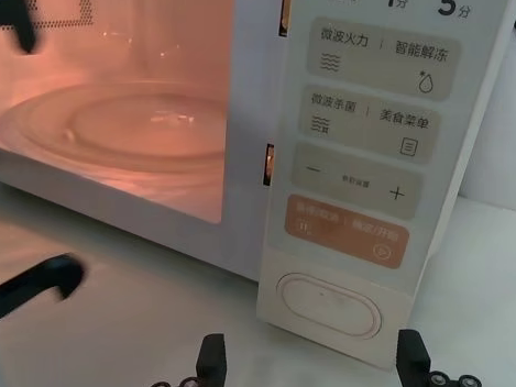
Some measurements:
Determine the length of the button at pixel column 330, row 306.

56 millimeters

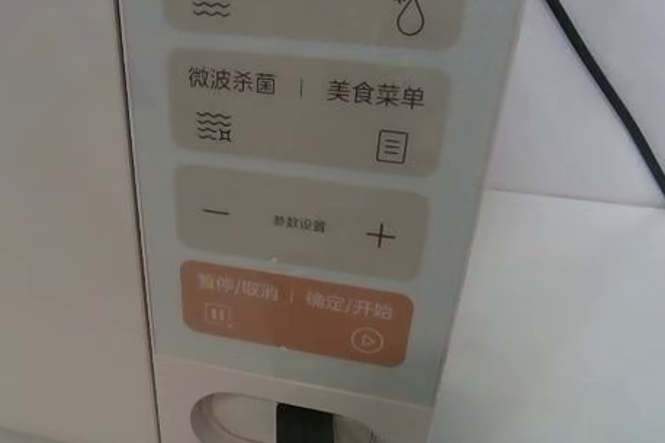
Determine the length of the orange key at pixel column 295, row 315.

59 millimeters

